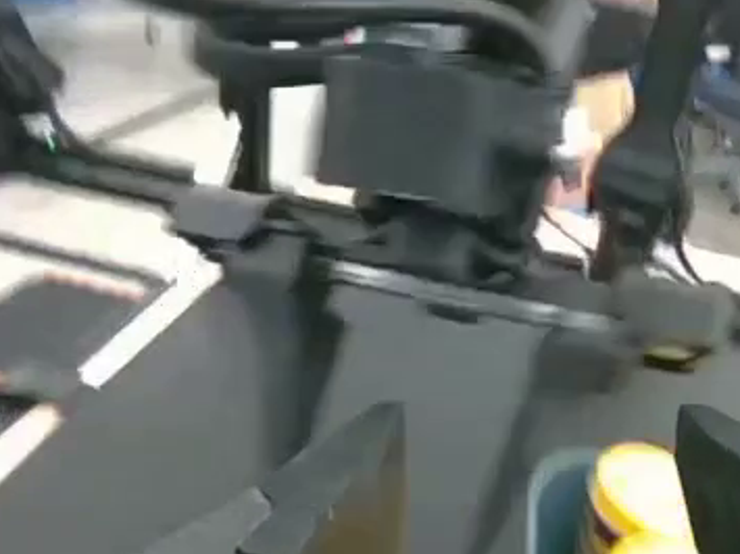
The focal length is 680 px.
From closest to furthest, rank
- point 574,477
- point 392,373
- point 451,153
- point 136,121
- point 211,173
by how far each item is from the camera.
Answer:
point 451,153, point 574,477, point 392,373, point 211,173, point 136,121

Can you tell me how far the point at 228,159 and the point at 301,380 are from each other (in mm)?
230

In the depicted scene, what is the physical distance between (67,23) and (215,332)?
4693 mm

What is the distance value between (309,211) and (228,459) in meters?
0.33

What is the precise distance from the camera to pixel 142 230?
94.30 inches

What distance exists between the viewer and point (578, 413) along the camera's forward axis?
1.548 ft

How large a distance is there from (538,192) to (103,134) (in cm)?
310.5

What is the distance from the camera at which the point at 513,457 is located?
0.43 metres

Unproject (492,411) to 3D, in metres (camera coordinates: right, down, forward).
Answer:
(0.087, 0.095, 0.469)

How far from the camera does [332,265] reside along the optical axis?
241mm

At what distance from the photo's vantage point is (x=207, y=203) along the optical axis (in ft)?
0.81

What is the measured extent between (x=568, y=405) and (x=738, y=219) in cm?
296.8

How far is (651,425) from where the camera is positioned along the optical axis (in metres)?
0.47

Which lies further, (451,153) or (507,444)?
(507,444)

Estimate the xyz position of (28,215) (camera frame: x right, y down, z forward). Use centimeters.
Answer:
(-109.6, -19.5, 242.8)

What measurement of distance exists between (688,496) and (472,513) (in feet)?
1.03

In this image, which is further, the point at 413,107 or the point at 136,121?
the point at 136,121

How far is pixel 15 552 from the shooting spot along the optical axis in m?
0.35

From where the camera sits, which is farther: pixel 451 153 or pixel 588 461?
pixel 588 461

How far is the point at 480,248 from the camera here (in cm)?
21.7

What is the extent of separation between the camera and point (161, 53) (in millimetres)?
4272

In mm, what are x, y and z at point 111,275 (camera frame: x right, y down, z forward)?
(-738, 1, 2122)

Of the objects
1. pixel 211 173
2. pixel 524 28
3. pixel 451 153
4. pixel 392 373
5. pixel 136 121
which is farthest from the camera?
pixel 136 121
